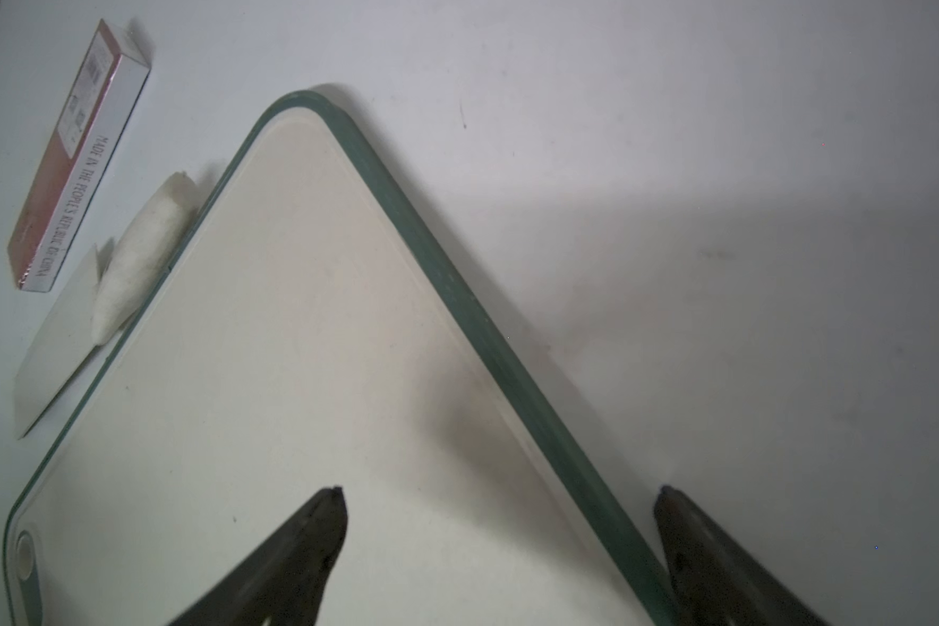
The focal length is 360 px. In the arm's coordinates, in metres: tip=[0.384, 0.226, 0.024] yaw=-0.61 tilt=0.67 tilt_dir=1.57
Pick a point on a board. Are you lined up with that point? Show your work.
Board: pixel (308, 375)
Going straight down, the gripper lands at: (514, 482)
Offset right in the picture ≈ -0.091 m
Offset up in the picture ≈ 0.027 m
Picture right, in the arm's axes = (cos(yaw), sin(yaw)) = (cos(-0.61), sin(-0.61)) = (0.820, -0.573)
Picture up, in the arm's axes = (-sin(yaw), cos(yaw)) = (0.573, 0.820)
Move = offset right * picture right + offset up * picture up = -0.091 * (0.820, -0.573) + 0.027 * (0.573, 0.820) = (-0.059, 0.074) m
Goal = tip + move = (0.384, 0.226) + (-0.059, 0.074) = (0.325, 0.300) m
Length of the move = sqrt((-0.059)^2 + 0.074^2) = 0.095 m
Lined up (within 0.02 m)? 0.095 >= 0.02, so no
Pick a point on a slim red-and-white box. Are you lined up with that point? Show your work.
Slim red-and-white box: pixel (71, 153)
Going straight down, the gripper lands at: (514, 482)
Offset right in the picture ≈ -0.324 m
Offset up in the picture ≈ 0.159 m
Picture right, in the arm's axes = (cos(yaw), sin(yaw)) = (cos(-0.61), sin(-0.61)) = (0.820, -0.573)
Picture up, in the arm's axes = (-sin(yaw), cos(yaw)) = (0.573, 0.820)
Move = offset right * picture right + offset up * picture up = -0.324 * (0.820, -0.573) + 0.159 * (0.573, 0.820) = (-0.175, 0.316) m
Goal = tip + move = (0.384, 0.226) + (-0.175, 0.316) = (0.209, 0.542) m
Length of the move = sqrt((-0.175)^2 + 0.316^2) = 0.361 m
Lined up (within 0.02 m)? 0.361 >= 0.02, so no
